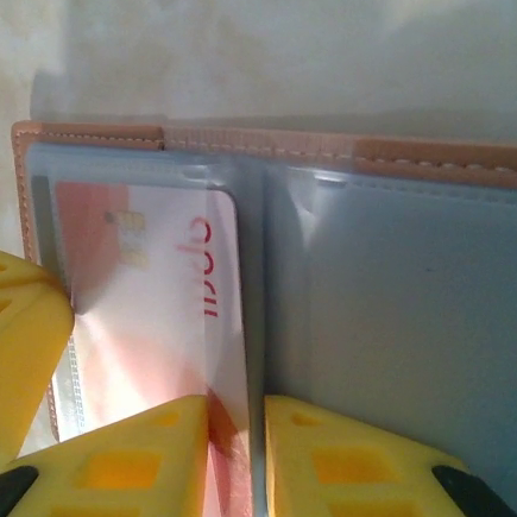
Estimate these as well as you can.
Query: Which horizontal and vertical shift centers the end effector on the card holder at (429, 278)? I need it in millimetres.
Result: I'd say 28 millimeters right and 38 millimeters up.
